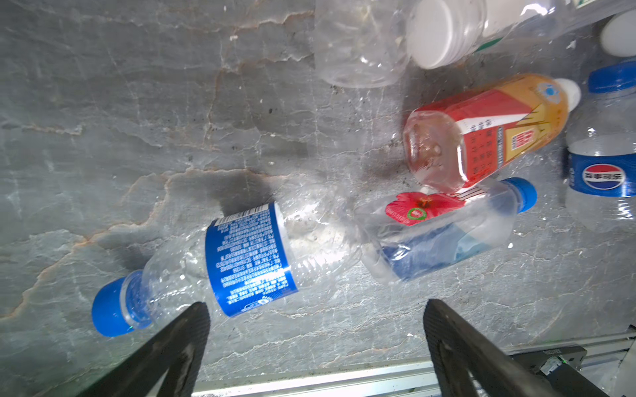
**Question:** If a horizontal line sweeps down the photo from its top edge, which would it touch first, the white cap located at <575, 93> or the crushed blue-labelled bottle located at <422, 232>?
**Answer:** The white cap.

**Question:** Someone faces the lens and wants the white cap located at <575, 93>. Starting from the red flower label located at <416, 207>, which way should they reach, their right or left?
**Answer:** Left.

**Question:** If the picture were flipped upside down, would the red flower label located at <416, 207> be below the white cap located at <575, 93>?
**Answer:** No.

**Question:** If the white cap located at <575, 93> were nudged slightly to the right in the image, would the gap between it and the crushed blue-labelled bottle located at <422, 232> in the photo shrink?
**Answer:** No.

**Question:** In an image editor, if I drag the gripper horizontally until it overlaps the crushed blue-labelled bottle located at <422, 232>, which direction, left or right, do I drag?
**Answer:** Right.

